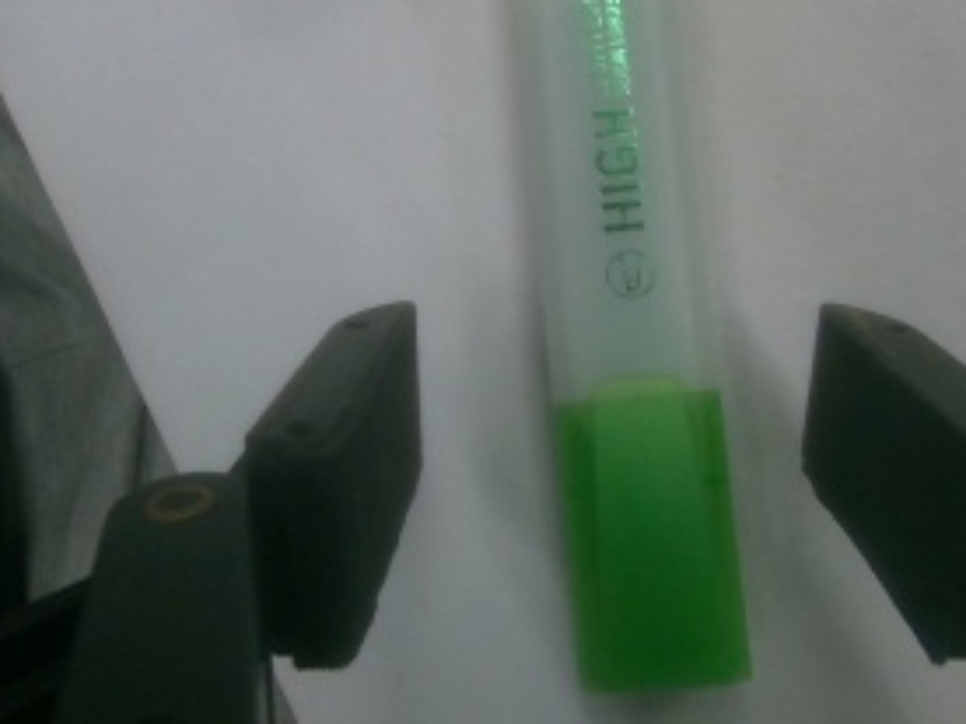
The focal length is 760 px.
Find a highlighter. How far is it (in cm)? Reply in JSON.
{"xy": [621, 236], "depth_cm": 11.0}
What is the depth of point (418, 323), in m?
0.12
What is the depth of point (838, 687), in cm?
11.2
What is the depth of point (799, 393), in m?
0.12
